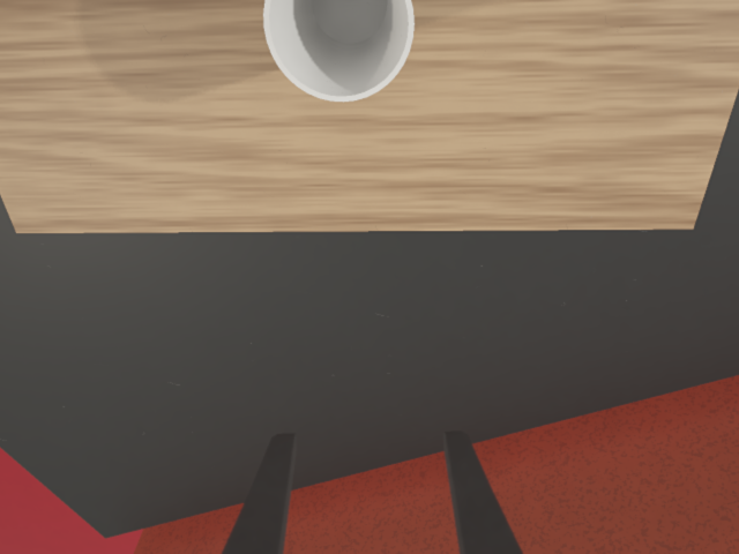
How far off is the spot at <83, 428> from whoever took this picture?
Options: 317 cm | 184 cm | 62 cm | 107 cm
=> 62 cm
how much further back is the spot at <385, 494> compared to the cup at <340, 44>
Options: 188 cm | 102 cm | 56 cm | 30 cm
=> 30 cm
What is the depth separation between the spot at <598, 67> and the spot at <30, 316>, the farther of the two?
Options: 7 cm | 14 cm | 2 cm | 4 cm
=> 14 cm
